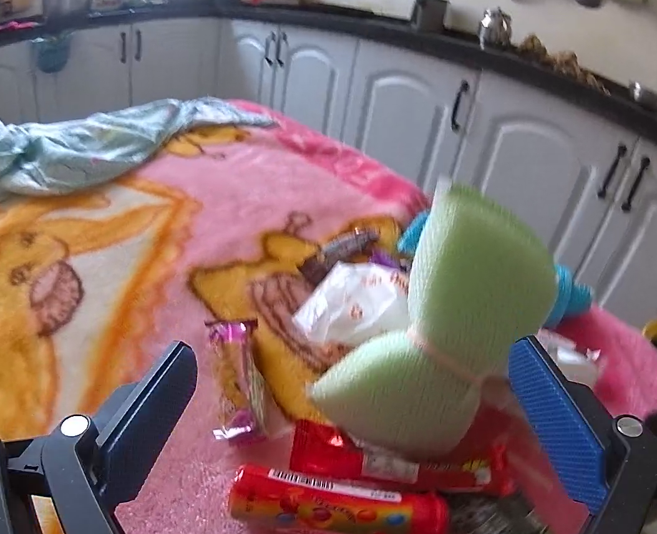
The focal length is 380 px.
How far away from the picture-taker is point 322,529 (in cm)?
12.9

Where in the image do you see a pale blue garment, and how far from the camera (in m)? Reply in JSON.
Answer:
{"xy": [37, 151], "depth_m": 0.350}

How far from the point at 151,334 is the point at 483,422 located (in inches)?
8.49

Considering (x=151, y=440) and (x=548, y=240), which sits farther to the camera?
(x=548, y=240)

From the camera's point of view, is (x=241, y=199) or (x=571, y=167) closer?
(x=241, y=199)

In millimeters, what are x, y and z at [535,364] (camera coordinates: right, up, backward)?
(56, -28, -93)

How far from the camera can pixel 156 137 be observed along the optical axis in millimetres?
458

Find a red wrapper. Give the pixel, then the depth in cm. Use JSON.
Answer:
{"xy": [397, 465], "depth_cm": 16.2}

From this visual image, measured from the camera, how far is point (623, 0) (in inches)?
28.58

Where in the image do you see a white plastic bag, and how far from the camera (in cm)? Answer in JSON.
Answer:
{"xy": [349, 310], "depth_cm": 19.3}

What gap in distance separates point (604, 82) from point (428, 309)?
1253 millimetres

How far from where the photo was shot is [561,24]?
3.059ft

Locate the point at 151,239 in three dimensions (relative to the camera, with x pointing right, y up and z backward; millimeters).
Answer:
(-152, 21, -306)

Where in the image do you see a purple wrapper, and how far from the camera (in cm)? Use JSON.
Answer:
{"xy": [243, 376], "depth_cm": 19.9}

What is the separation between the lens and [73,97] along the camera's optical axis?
113.1cm

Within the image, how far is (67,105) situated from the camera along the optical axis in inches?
44.58

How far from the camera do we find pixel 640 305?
2.125 ft

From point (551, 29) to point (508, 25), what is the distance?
0.227 metres

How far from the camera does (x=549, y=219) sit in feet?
2.508

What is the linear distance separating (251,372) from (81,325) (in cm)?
12.8

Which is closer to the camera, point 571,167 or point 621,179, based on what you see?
point 621,179

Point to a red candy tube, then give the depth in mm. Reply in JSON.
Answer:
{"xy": [336, 516], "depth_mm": 130}
